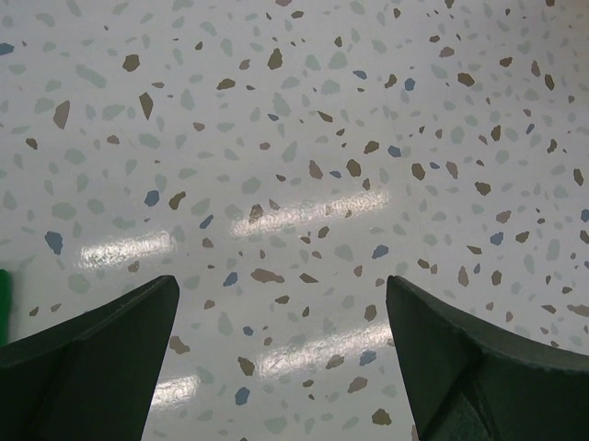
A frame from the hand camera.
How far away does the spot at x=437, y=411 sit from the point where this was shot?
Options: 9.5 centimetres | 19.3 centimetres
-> 9.5 centimetres
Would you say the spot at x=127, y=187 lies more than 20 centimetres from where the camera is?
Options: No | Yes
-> Yes
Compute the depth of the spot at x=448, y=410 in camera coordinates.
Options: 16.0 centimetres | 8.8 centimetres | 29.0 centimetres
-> 8.8 centimetres
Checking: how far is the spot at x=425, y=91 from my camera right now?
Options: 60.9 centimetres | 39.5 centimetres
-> 39.5 centimetres
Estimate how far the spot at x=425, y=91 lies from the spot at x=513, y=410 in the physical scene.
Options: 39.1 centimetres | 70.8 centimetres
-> 39.1 centimetres
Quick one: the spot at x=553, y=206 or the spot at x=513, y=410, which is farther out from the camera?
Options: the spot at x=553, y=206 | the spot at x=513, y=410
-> the spot at x=553, y=206
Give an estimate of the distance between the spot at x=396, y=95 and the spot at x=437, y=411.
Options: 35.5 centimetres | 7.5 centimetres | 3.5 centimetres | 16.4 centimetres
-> 35.5 centimetres
